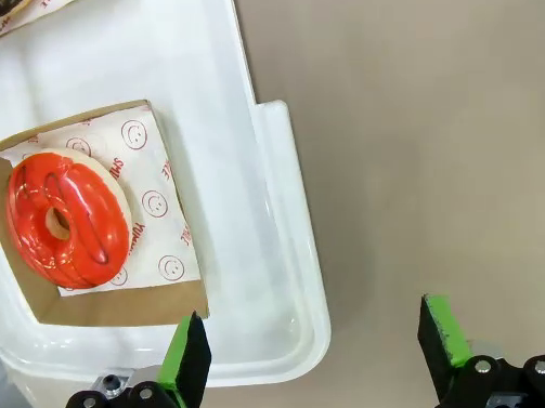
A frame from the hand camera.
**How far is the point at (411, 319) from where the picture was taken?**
25.7 centimeters

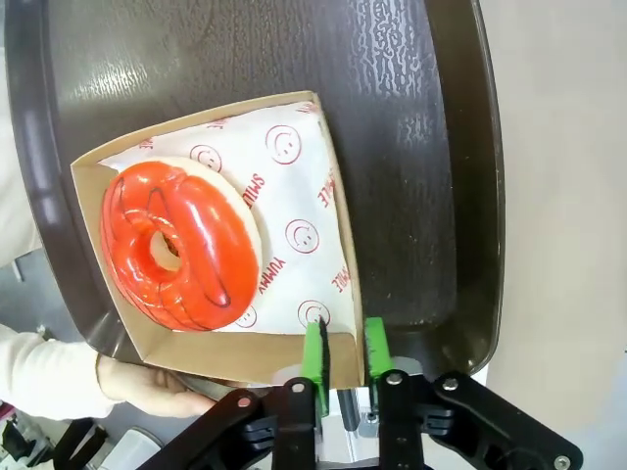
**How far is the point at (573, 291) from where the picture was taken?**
35.6 centimeters

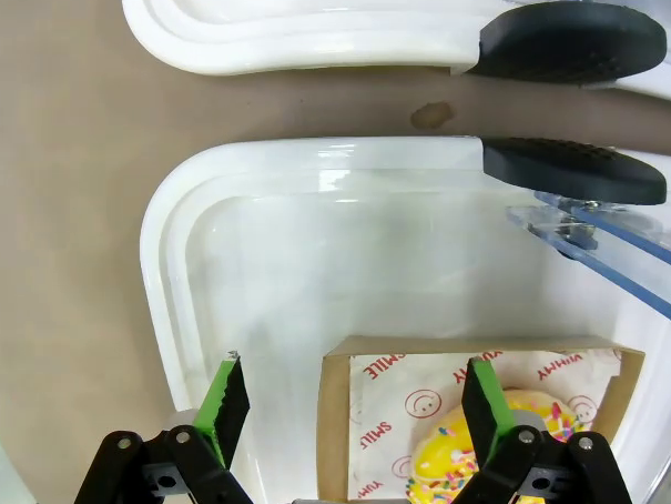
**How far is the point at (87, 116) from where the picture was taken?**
15.4 centimeters

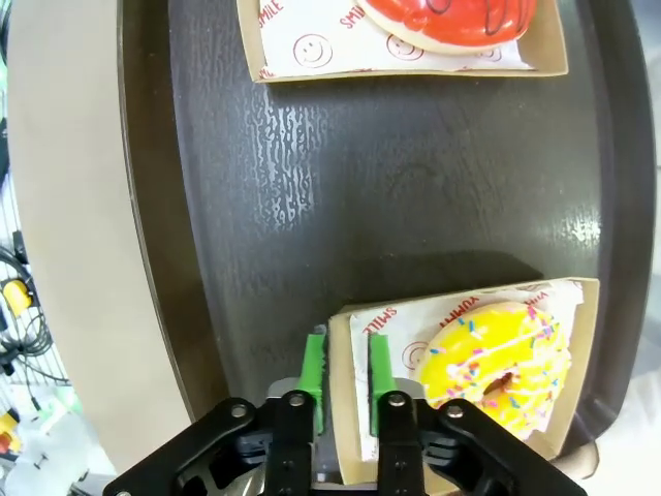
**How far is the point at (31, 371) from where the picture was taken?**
56.5 centimeters

